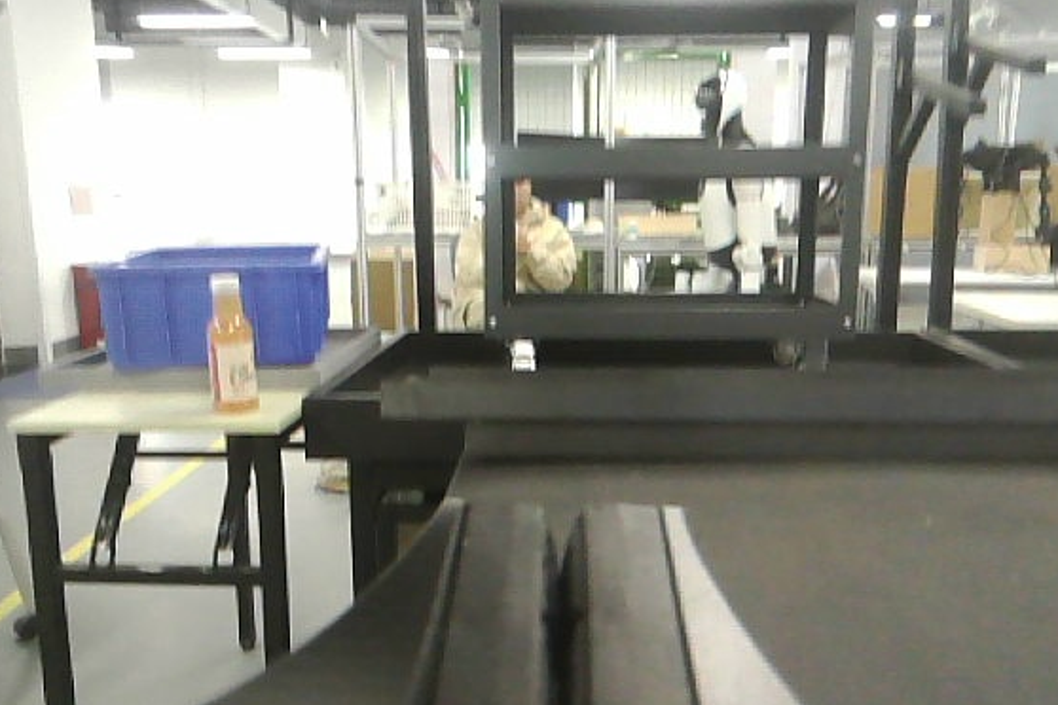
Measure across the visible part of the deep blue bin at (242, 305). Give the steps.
Actual size ≈ 31.6 cm
Endpoints: (102, 310), (327, 303)
Size in pixels = √((327 − 102)² + (310 − 303)²) = 225 px
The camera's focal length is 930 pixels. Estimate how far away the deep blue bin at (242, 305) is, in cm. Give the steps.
Distance from the camera = focal length × actual size ÷ size in pixels = 930 × 31.6 ÷ 225 = 130.6 cm
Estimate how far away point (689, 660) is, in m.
0.087
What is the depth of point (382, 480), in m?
1.352
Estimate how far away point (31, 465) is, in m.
1.251
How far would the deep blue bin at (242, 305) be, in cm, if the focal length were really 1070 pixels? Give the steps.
Distance from the camera = focal length × actual size ÷ size in pixels = 1070 × 31.6 ÷ 225 = 150.3 cm
